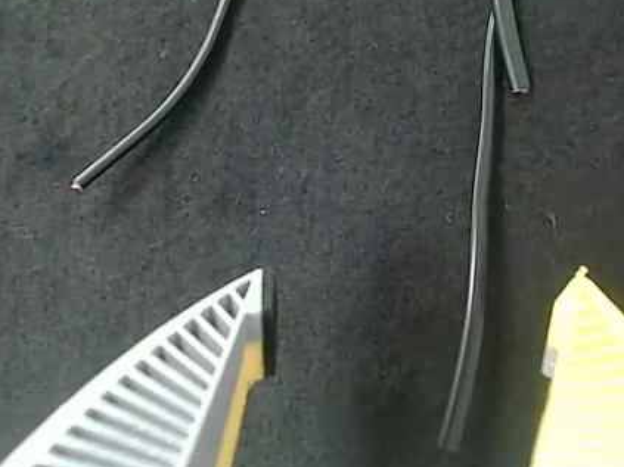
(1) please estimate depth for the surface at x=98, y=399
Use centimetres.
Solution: 9.3
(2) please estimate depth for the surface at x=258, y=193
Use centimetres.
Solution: 16.7
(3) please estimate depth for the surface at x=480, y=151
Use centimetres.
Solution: 16.3
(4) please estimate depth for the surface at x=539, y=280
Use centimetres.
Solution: 15.7
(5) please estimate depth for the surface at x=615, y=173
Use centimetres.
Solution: 16.0
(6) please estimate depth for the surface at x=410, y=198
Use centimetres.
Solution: 16.3
